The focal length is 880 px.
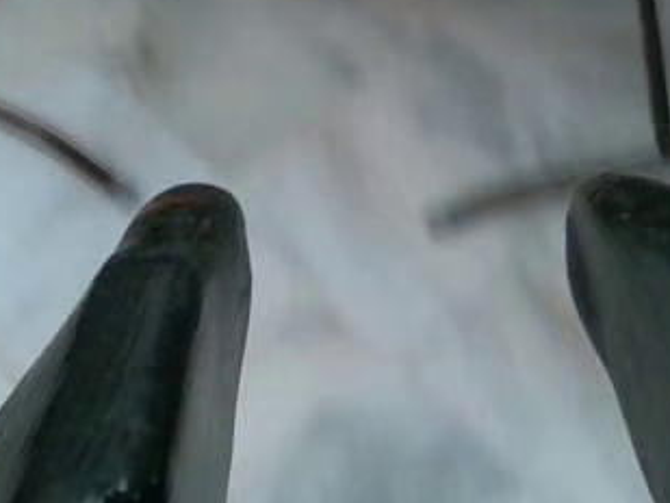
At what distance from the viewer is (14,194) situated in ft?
2.946

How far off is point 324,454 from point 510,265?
0.269 meters

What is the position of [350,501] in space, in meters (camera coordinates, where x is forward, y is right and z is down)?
(0.769, 0.011, 0.209)

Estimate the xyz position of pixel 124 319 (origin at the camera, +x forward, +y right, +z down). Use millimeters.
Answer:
(69, -17, 5)

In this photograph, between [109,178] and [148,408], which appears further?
[109,178]

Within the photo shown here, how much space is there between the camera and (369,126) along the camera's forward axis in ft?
3.167

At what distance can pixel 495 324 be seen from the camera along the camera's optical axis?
2.829ft

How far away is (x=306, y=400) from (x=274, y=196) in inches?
8.69

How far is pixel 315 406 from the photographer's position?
811 millimetres

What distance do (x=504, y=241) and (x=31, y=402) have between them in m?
0.861

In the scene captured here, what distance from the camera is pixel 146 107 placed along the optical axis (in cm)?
96.2

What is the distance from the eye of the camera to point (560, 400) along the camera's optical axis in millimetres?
828

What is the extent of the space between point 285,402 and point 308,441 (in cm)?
4.2

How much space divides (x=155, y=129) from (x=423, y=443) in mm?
437

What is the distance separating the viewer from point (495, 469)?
791 millimetres

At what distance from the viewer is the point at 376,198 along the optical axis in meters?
0.920

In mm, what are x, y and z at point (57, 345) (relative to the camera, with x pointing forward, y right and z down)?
(70, -22, 7)

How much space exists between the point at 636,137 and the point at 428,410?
40.3 cm

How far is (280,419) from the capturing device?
31.61 inches
